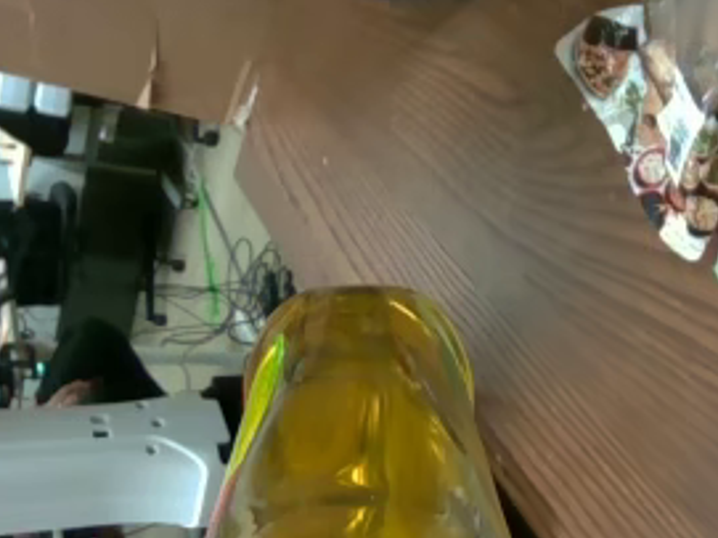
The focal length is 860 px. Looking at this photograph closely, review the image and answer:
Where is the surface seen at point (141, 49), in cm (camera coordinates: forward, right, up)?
(95.2, -23.3, 23.5)

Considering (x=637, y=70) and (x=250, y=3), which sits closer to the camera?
(x=637, y=70)

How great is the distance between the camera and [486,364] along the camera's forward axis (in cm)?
54.5

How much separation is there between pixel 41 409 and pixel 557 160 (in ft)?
1.05

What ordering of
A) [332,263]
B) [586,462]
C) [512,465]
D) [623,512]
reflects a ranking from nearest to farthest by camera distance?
1. [623,512]
2. [586,462]
3. [512,465]
4. [332,263]

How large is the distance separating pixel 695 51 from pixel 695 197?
6.5cm

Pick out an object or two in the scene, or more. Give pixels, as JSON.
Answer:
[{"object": "bottle", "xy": [364, 534]}]

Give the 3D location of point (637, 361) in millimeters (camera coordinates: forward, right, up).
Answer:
(435, 143, -48)

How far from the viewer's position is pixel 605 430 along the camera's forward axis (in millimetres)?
448

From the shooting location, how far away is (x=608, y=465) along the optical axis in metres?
0.44

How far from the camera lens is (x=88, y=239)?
8.069ft

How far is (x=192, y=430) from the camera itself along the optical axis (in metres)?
0.46

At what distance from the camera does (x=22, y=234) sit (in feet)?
8.24

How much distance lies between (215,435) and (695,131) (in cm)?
28.3

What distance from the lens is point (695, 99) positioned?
1.221 ft

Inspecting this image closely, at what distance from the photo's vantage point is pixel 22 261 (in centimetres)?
249.8

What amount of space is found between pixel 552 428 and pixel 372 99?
1.166ft

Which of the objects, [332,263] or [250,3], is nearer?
[332,263]
